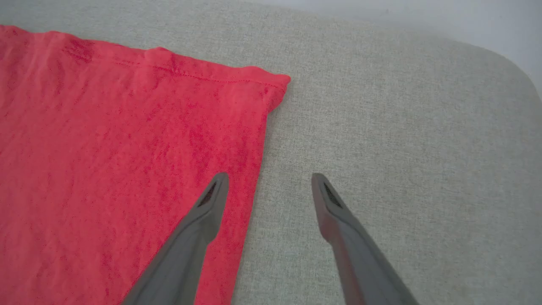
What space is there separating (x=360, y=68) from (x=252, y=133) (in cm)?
12.7

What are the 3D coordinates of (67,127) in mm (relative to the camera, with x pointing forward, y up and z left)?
(176, 21, 175)

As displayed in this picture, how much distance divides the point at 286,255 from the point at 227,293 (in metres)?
0.051

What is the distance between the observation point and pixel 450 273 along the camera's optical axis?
0.164 m

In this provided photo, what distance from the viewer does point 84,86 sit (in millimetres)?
187

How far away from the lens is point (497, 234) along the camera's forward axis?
0.574 ft

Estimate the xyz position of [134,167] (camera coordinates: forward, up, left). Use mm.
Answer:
(169, -13, 109)

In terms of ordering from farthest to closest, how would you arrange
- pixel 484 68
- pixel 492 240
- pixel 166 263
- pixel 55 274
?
1. pixel 484 68
2. pixel 492 240
3. pixel 55 274
4. pixel 166 263

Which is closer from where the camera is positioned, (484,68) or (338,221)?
(338,221)

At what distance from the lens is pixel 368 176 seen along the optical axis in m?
0.177

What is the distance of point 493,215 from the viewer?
17.8 cm

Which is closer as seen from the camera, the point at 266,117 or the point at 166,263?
the point at 166,263

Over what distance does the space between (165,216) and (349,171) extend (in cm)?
15.3

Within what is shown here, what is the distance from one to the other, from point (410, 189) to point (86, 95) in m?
0.300

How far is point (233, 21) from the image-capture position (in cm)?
21.7

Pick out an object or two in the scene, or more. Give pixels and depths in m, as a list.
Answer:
- desk [423,127]: 0.193 m
- plain pale wall [465,16]: 0.301 m

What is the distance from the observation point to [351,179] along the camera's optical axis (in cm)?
17.6

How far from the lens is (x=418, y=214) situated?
0.565ft
